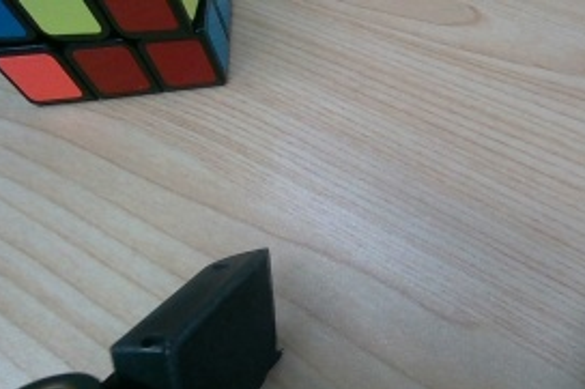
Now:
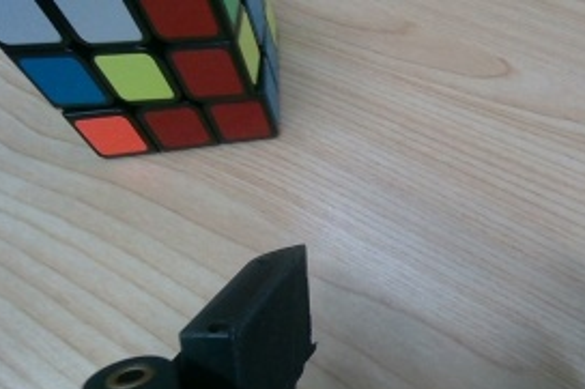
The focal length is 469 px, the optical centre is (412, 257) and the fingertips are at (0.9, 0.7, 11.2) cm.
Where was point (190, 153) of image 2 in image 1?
[130, 101]
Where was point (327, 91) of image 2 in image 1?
[282, 39]
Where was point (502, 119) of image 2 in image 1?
[467, 66]
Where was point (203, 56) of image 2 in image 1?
out of view
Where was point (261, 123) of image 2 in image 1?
[205, 68]
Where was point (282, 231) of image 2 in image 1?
[223, 179]
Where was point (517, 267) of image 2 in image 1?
[475, 217]
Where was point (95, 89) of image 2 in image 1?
[14, 20]
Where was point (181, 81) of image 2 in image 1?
[107, 12]
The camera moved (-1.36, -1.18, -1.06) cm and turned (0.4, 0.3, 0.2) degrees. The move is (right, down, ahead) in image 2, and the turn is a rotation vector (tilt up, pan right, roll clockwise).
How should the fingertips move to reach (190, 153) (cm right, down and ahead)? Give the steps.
In image 1: (130, 101)
Lens distortion: small
Without the rotation = (130, 101) rotated by (-0.4, -0.3, -0.2) degrees = (127, 105)
Disparity in x = 127 − 190 = -63 px
Pixels from centre = 127 − 412 = -285 px
Depth = (focal length × move right − pixels from centre × move ahead) ÷ disparity = (469 × (-1.36) − (-285) × (-1.06)) ÷ (-63) = (-637.84 − 302.1) ÷ (-63) = -939.94 ÷ (-63) = 14.9 cm
Right of the camera = (x − centre x) × depth ÷ focal length = (190 − 412) × 14.9 ÷ 469 = -7.1 cm
Down from the camera = (y − centre y) × depth ÷ focal length = (153 − 257) × 14.9 ÷ 469 = -3.3 cm
From the fingertips = (right, down, depth) − fingertips = (-7.1, -3.3, 14.9) − (0.9, 0.7, 11.2) = (-8.0, -4.0, 3.7) cm
Between the fingers? no
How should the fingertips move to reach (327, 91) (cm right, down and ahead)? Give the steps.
In image 1: (282, 39)
Lens distortion: small
Without the rotation = (282, 39) rotated by (-0.4, -0.3, -0.2) degrees = (279, 43)
Disparity in x = 279 − 327 = -48 px
Pixels from centre = 279 − 412 = -133 px
Depth = (focal length × move right − pixels from centre × move ahead) ÷ disparity = (469 × (-1.36) − (-133) × (-1.06)) ÷ (-48) = (-637.84 − 140.98) ÷ (-48) = -778.82 ÷ (-48) = 16.2 cm
Right of the camera = (x − centre x) × depth ÷ focal length = (327 − 412) × 16.2 ÷ 469 = -2.9 cm
Down from the camera = (y − centre y) × depth ÷ focal length = (91 − 257) × 16.2 ÷ 469 = -5.7 cm
From the fingertips = (right, down, depth) − fingertips = (-2.9, -5.7, 16.2) − (0.9, 0.7, 11.2) = (-3.8, -6.4, 5.0) cm
Between the fingers? no
